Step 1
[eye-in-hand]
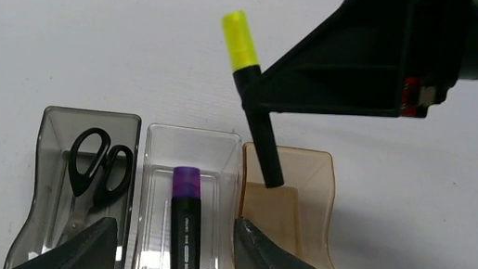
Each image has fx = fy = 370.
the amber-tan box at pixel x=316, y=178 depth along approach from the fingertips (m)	0.141
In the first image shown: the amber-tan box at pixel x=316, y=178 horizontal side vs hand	right
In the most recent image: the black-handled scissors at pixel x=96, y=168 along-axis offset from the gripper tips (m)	0.129
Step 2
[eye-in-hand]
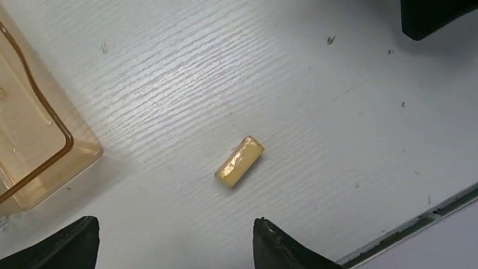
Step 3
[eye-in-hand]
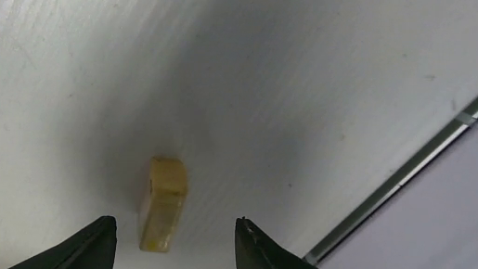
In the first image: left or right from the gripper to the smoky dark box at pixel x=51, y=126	left
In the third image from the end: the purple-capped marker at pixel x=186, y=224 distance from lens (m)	0.322
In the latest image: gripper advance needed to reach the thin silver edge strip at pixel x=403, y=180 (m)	0.029
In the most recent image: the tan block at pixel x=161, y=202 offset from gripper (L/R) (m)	left by 0.004
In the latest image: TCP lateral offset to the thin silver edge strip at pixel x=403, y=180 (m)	right by 0.107
